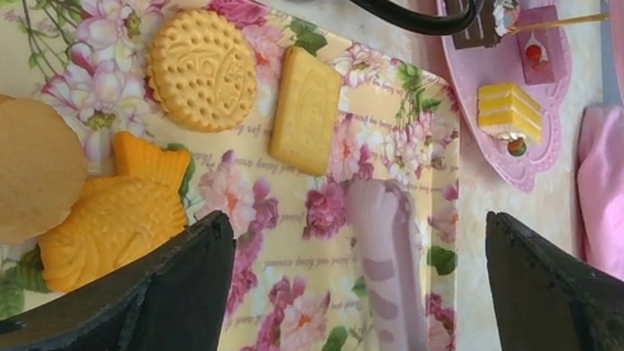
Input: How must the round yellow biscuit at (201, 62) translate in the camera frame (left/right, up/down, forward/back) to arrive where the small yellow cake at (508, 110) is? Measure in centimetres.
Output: right: 17.0 cm, down: 0.3 cm, forward: 18.8 cm
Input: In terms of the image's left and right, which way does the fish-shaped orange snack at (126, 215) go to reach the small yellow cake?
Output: right
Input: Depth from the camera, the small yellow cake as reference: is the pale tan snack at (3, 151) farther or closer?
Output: closer
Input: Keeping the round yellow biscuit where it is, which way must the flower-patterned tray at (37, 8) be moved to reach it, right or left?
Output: right
